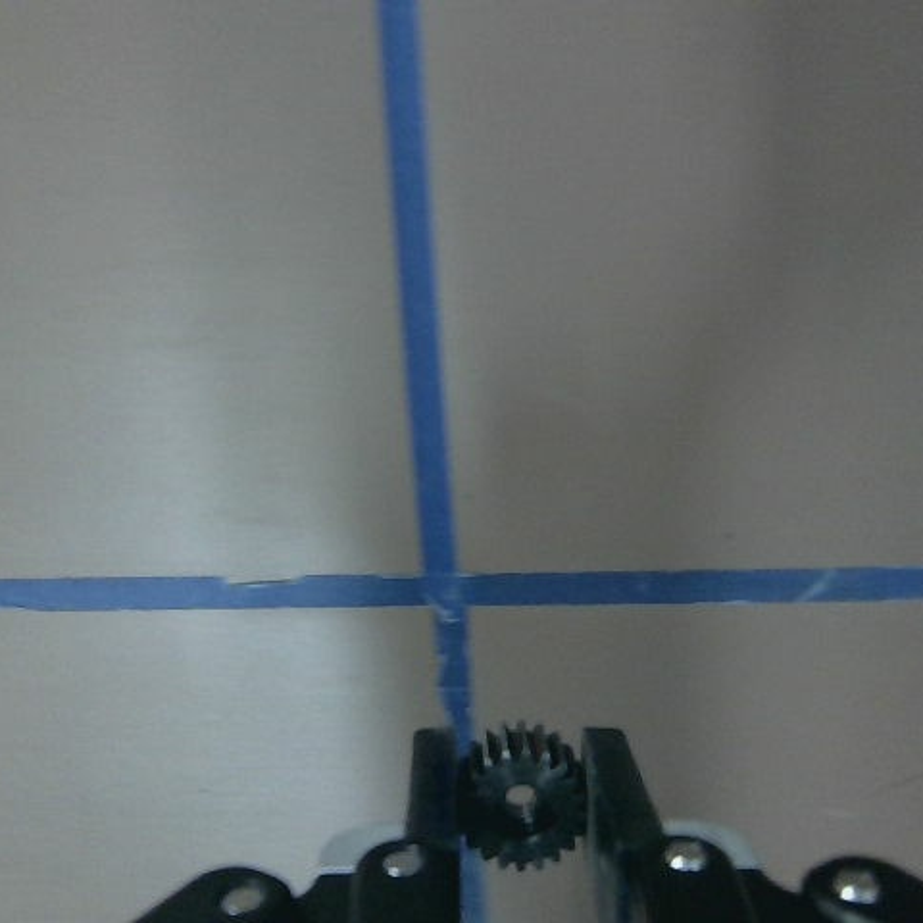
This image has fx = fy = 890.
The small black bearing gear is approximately 0.8 inches in width.
